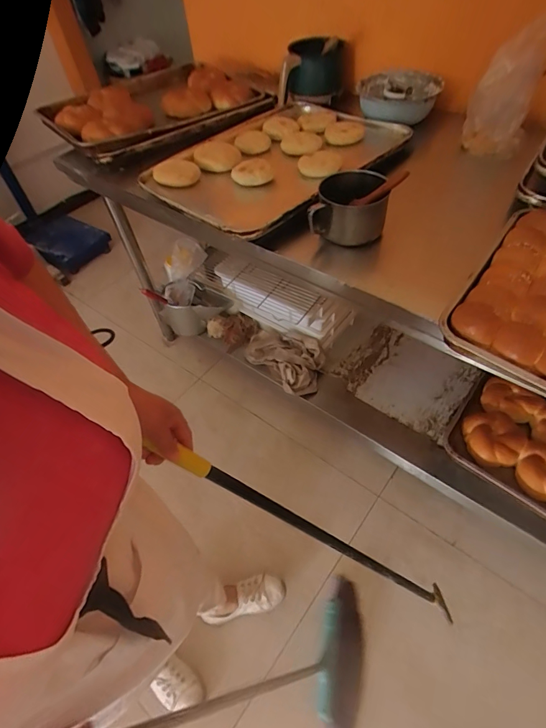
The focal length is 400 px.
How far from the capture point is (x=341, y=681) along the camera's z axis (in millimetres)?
946

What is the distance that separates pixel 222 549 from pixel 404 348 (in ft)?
3.009

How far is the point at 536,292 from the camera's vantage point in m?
0.577

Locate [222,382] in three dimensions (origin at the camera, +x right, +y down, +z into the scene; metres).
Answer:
(-0.201, 0.076, 1.599)

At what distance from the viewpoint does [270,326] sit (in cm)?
149.8

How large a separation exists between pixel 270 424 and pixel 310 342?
34.4 cm

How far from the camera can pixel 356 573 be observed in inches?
42.44

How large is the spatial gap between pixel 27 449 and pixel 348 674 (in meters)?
1.070

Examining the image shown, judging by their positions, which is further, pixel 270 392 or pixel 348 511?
pixel 270 392

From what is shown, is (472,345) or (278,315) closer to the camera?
(472,345)

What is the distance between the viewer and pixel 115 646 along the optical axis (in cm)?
40.8

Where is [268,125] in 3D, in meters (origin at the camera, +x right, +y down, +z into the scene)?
(-0.013, -0.670, 1.118)

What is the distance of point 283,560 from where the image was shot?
1.125m

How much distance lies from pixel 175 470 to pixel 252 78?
51.93 inches

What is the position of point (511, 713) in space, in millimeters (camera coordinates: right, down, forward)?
(536, 784, 894)

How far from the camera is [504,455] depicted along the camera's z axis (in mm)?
870

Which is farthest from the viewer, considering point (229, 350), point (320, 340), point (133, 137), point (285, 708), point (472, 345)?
point (229, 350)

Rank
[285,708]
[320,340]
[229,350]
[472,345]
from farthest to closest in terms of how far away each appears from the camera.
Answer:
[229,350], [320,340], [285,708], [472,345]

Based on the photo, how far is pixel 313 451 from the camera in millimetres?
1385

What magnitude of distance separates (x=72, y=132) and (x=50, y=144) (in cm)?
24.0

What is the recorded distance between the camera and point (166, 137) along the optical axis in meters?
1.070

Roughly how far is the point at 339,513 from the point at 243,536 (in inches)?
11.80

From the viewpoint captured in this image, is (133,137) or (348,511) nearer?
(133,137)
